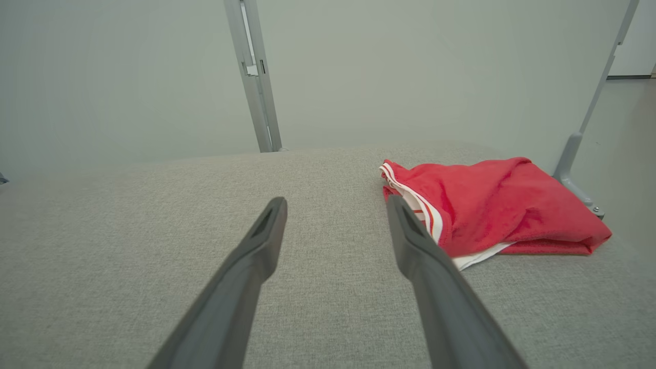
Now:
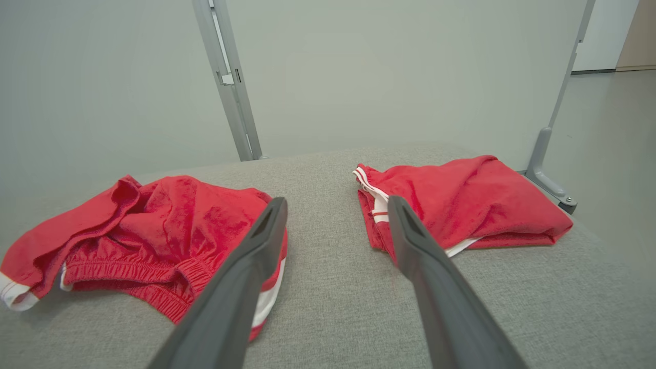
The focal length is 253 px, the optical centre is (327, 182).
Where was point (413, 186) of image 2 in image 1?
[443, 186]
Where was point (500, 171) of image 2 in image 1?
[535, 175]
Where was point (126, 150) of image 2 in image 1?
[151, 137]
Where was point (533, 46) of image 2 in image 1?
[569, 47]
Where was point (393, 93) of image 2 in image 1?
[419, 90]
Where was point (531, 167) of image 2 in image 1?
[558, 173]
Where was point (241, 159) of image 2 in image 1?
[261, 150]
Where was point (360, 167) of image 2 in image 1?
[386, 163]
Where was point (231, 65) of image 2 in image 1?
[256, 57]
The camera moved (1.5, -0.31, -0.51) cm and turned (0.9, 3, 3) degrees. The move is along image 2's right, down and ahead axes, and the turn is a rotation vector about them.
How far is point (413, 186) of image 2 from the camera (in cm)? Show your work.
In image 1: (443, 186)
Lens distortion: small
With the camera's turn undone = (443, 186) rotated by (-0.9, -3, -3) degrees = (428, 184)
Parallax in x = 428 - 413 = 15 px
Pixels from centre = 428 - 327 = 101 px
Depth = (focal length · move right - pixels from centre · move ahead) / parallax = (253 · 1.5 - 101 · (-0.51)) / 15 = (379.5 - (-51.51)) / 15 = 431.01 / 15 = 28.7 cm
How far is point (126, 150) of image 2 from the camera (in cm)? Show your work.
In image 1: (151, 137)
Lens distortion: small
With the camera's turn undone = (151, 137) rotated by (-0.9, -3, -3) degrees = (129, 149)
Parallax in x = 129 - 126 = 3 px, too small to triangulate
Estimated depth ≈ 76.6 cm
